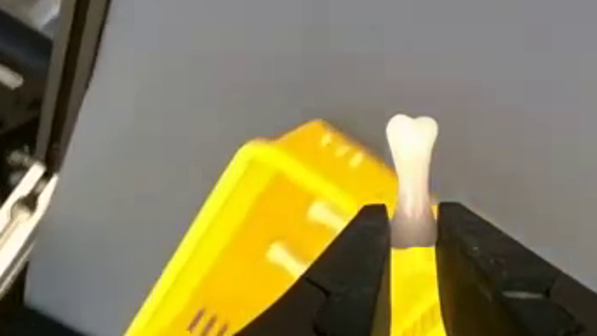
What's the camera's distance to the small white bone-shaped trinket near (413,174)? -> I'd estimate 109 millimeters.
In terms of depth, which comes first from the camera: pixel (54,335) or pixel (274,298)? -> Pixel (274,298), it seems.
Which one is more in the foreground, pixel (54,213) or pixel (503,256)? -> Pixel (503,256), I think.
Looking at this photo, what's the depth of pixel (321,61)? -> Estimated at 223 millimeters.
